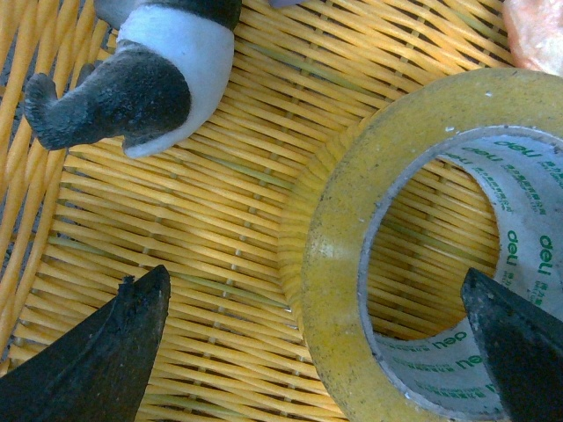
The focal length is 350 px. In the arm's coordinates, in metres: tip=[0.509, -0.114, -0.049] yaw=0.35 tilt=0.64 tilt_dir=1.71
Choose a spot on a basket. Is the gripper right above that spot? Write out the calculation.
Basket: pixel (204, 208)
Spot straight below the gripper: (316, 279)
Offset right in the picture ≈ -0.033 m
Offset up in the picture ≈ 0.023 m
Picture right, in the arm's axes = (cos(yaw), sin(yaw)) = (cos(0.35), sin(0.35)) = (0.939, 0.343)
Picture up, in the arm's axes = (-sin(yaw), cos(yaw)) = (-0.343, 0.939)
Move = offset right * picture right + offset up * picture up = -0.033 * (0.939, 0.343) + 0.023 * (-0.343, 0.939) = (-0.039, 0.010) m
New position = tip + move = (0.509, -0.114) + (-0.039, 0.010) = (0.470, -0.104) m
Distance to move = sqrt((-0.039)^2 + 0.010^2) = 0.040 m
Lined up (within 0.02 m)? 0.040 >= 0.02, so no
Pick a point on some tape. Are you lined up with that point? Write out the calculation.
Tape: pixel (491, 120)
Spot straight below the gripper: (316, 279)
Offset right in the picture ≈ 0.040 m
Offset up in the picture ≈ 0.043 m
Picture right, in the arm's axes = (cos(yaw), sin(yaw)) = (cos(0.35), sin(0.35)) = (0.939, 0.343)
Picture up, in the arm's axes = (-sin(yaw), cos(yaw)) = (-0.343, 0.939)
Move = offset right * picture right + offset up * picture up = 0.040 * (0.939, 0.343) + 0.043 * (-0.343, 0.939) = (0.023, 0.054) m
New position = tip + move = (0.509, -0.114) + (0.023, 0.054) = (0.532, -0.060) m
Distance to move = sqrt(0.023^2 + 0.054^2) = 0.059 m
Lined up (within 0.02 m)? 0.059 >= 0.02, so no
